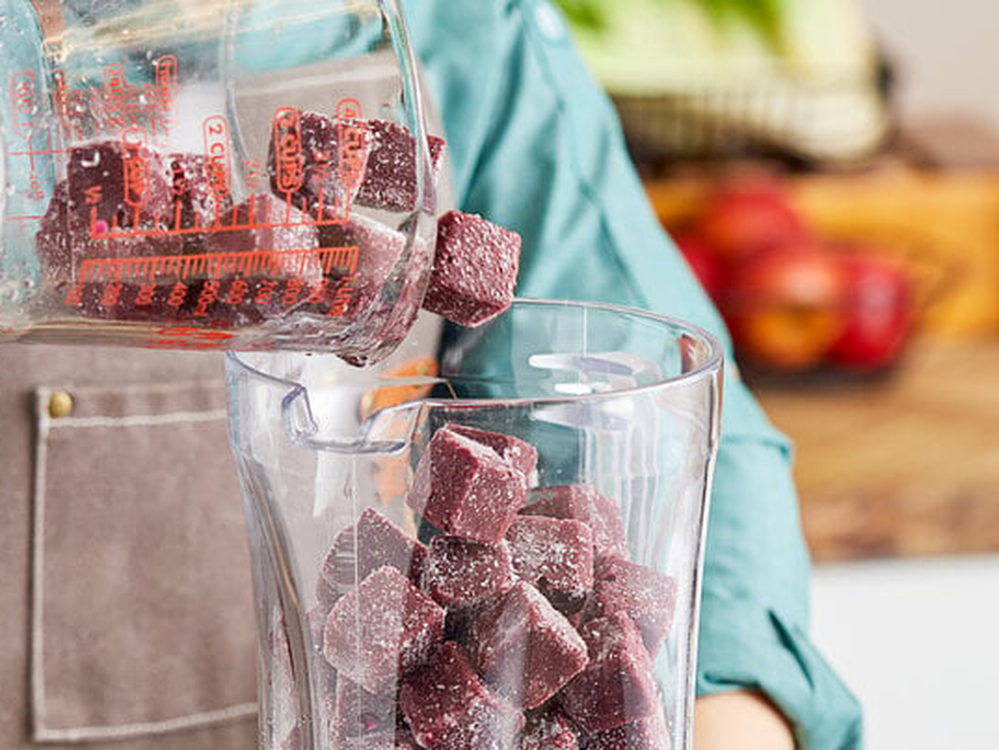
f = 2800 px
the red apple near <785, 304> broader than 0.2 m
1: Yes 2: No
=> 2: No
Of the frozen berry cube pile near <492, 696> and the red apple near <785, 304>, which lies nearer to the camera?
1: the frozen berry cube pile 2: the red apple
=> 1: the frozen berry cube pile
